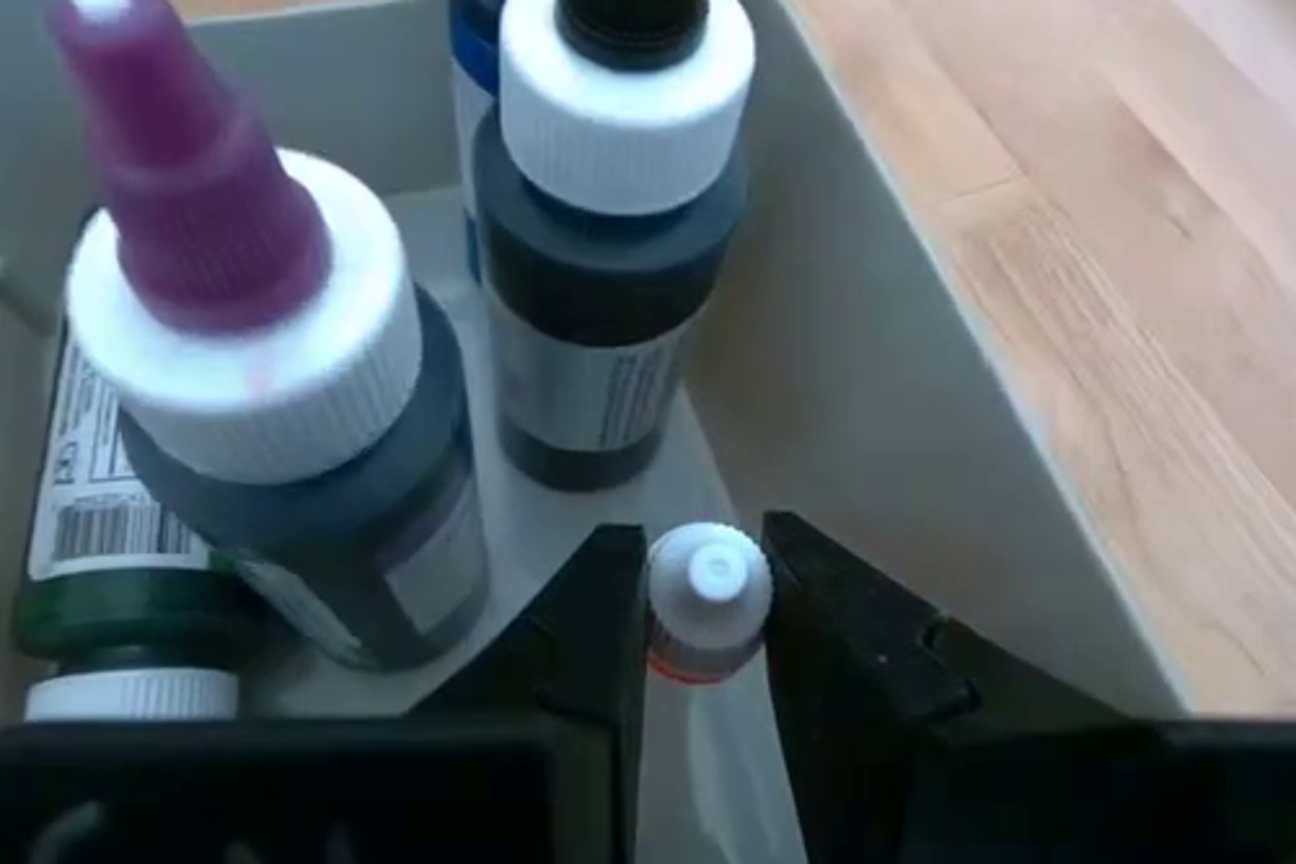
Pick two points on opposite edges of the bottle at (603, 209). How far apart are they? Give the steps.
Real size ~ 3.1 cm
Edges: (478, 201), (738, 219)
Size in pixels = sqrt((738 - 478)**2 + (219 - 201)**2) = 261 px
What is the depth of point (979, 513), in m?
0.100
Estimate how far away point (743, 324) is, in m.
0.147
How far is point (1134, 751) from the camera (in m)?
0.038
